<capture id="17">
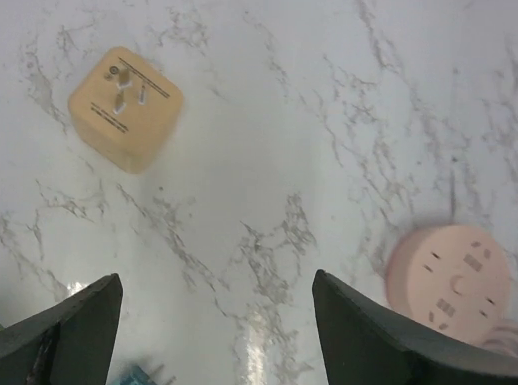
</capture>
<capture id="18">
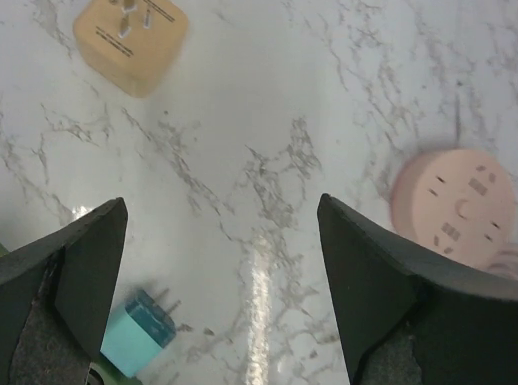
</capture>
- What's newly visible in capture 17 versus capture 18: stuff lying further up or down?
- Up
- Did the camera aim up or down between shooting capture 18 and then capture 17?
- Up
